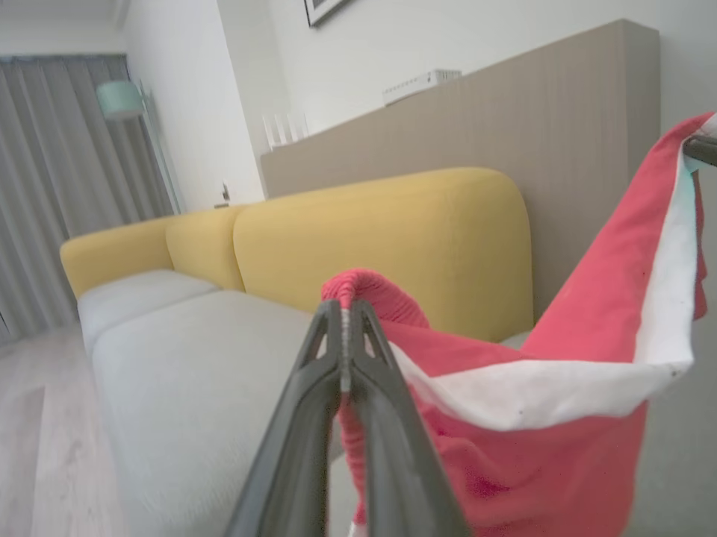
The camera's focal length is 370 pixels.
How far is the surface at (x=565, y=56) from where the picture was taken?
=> ~74.1 centimetres
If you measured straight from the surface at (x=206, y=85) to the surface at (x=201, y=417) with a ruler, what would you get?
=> ~196.0 centimetres
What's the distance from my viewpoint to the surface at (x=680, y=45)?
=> ~79.4 centimetres
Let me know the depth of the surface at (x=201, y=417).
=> ~61.2 centimetres
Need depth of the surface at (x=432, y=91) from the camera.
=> ~99.6 centimetres
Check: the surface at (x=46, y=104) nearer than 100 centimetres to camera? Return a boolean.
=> false
